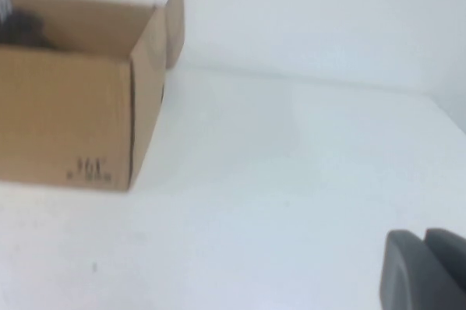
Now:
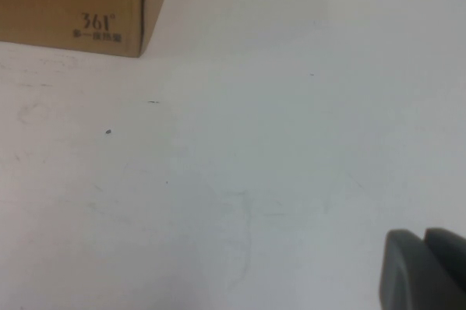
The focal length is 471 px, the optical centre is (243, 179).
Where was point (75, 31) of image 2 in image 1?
[69, 173]
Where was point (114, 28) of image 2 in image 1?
[104, 169]
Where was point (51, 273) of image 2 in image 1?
out of view
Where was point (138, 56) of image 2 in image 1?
[126, 190]
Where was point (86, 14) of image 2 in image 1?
[79, 158]
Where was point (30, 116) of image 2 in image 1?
[22, 256]
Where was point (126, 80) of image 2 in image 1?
[115, 215]
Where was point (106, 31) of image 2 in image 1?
[97, 172]
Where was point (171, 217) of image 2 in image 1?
out of view
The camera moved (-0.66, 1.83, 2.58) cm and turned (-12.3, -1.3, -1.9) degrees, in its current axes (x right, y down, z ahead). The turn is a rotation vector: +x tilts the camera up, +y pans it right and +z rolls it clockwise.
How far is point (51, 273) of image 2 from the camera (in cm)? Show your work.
In image 1: out of view, so can't triangulate
Depth: about 23.5 cm
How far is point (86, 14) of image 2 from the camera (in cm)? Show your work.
In image 1: (79, 158)
Lens distortion: small
Without the rotation = (79, 158) rotated by (12.3, 1.3, 1.9) degrees = (88, 49)
Disparity in y = 49 - 14 = 35 px
Pixels from centre = 49 - 179 = -130 px
Depth = (focal length * move down - pixels from centre * move ahead) / disparity = (471 * 1.83 - (-130) * 2.58) / 35 = (861.93 - (-335.4)) / 35 = 1197.33 / 35 = 34.2 cm
